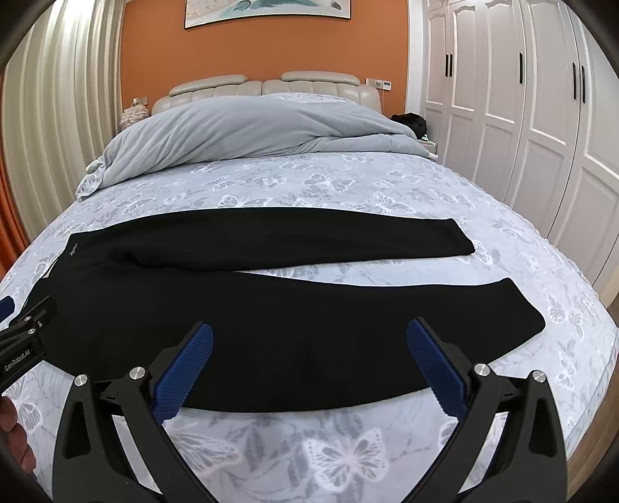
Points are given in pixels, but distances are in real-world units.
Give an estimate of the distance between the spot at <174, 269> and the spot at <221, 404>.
196 millimeters.
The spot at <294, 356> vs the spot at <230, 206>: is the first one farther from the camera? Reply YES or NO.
NO.
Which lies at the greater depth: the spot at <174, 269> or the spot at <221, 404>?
The spot at <174, 269>.
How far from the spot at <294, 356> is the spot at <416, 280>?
213 millimeters.
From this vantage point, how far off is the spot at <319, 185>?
635 millimeters.
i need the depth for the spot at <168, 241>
340 millimeters.
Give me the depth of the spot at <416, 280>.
325 millimeters.
